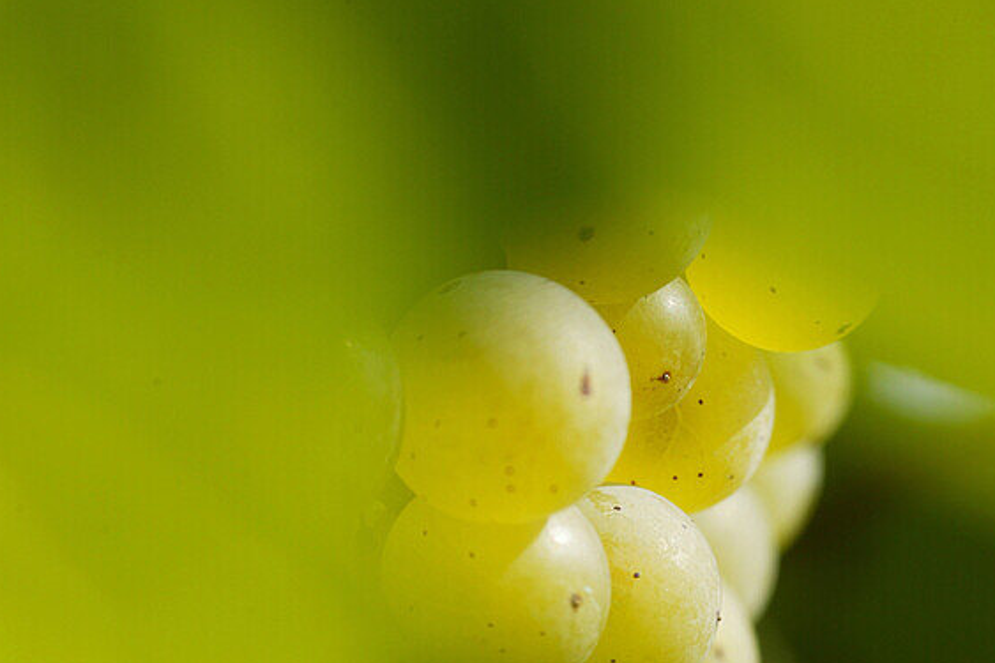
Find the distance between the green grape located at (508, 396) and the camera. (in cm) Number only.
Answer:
15.6
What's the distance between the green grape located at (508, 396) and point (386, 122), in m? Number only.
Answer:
0.050
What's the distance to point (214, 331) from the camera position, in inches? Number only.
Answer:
4.1
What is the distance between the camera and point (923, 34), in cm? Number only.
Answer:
11.3
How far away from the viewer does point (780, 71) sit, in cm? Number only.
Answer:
11.2
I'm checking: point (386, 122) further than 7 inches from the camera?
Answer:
no
